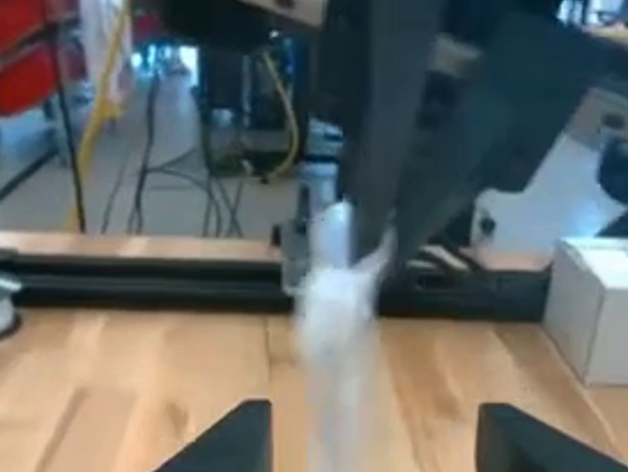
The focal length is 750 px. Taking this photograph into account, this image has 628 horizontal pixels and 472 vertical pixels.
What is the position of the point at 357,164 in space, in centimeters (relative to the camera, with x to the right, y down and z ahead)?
(1.1, -1.7, 18.2)

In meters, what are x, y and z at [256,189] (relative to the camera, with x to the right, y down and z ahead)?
(-0.269, -0.208, 3.537)

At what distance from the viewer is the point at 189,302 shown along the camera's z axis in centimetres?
61.8

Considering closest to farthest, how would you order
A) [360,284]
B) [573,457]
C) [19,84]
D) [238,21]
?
[573,457] < [360,284] < [238,21] < [19,84]

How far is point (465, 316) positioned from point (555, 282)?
78 mm

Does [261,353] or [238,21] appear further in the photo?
[261,353]

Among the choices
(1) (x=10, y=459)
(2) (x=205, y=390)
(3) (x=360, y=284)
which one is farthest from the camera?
(2) (x=205, y=390)

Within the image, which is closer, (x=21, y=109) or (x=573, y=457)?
(x=573, y=457)

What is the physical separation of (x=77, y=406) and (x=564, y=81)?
1.261 ft

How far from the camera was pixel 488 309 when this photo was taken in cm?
62.9

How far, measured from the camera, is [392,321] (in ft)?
2.041

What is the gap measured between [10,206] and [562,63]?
3333mm

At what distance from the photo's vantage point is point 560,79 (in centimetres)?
19.8

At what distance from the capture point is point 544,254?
2.503ft

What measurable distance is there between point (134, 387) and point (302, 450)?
132 mm

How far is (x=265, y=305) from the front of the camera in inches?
24.43

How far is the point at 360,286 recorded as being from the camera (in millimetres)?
171

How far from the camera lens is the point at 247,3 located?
0.235 m

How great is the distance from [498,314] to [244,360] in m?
0.226

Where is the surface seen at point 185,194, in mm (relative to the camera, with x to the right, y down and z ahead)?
(-558, -173, 3273)

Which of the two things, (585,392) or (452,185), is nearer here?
(452,185)

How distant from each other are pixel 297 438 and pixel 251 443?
38.1 centimetres

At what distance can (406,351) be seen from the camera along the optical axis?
574mm
